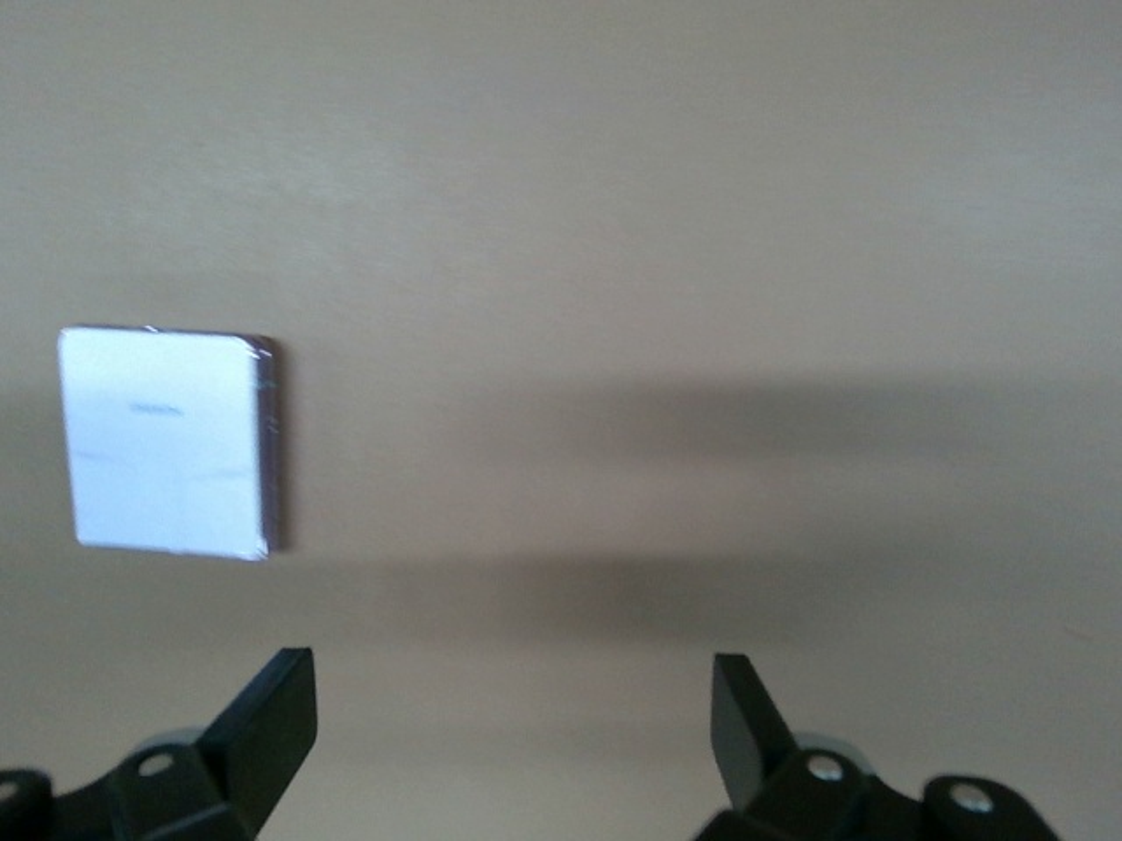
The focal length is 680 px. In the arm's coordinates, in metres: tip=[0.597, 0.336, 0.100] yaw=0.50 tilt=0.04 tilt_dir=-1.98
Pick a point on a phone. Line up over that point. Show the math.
Phone: pixel (167, 444)
Where the gripper would land: (544, 533)
Offset right in the picture ~ -0.141 m
Offset up in the picture ~ 0.040 m
Picture right, in the arm's axes = (cos(yaw), sin(yaw)) = (cos(0.50), sin(0.50)) = (0.878, 0.479)
Picture up, in the arm's axes = (-sin(yaw), cos(yaw)) = (-0.479, 0.878)
Move = offset right * picture right + offset up * picture up = -0.141 * (0.878, 0.479) + 0.040 * (-0.479, 0.878) = (-0.143, -0.032) m
Target = tip + move = (0.597, 0.336) + (-0.143, -0.032) = (0.454, 0.304) m
Length of the move = sqrt((-0.143)**2 + (-0.032)**2) = 0.147 m
Lined up to begin with (within 0.02 m)? 0.147 >= 0.02, so no
